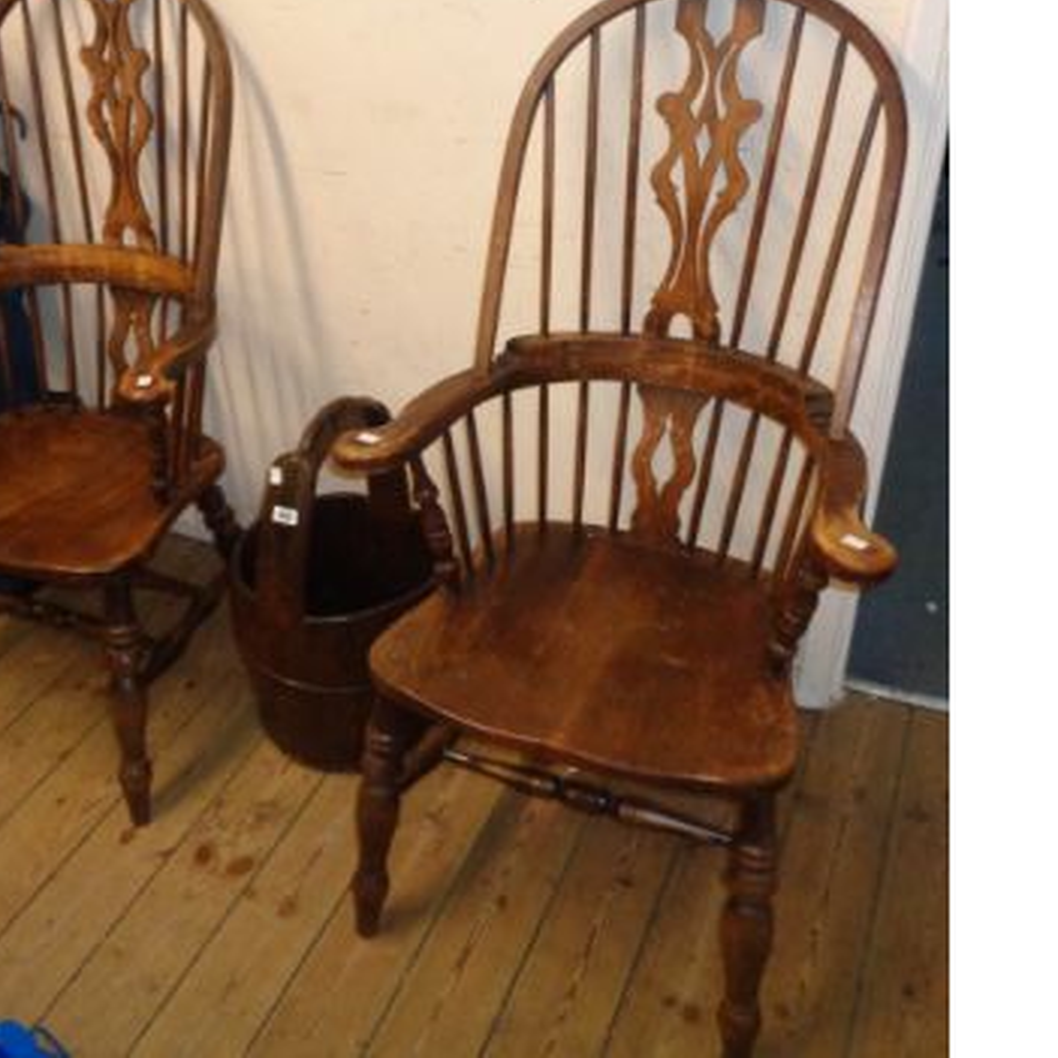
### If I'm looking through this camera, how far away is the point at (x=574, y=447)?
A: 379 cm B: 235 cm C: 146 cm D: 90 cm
B

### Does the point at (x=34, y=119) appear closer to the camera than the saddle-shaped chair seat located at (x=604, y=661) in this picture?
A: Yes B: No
B

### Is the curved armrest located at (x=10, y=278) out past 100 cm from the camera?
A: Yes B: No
A

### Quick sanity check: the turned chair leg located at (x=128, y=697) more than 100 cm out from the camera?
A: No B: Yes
B

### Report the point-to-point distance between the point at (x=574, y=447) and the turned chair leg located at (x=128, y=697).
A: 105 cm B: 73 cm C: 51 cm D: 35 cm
B

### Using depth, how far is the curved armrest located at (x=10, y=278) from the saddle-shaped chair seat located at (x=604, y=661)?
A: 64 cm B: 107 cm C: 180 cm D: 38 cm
B

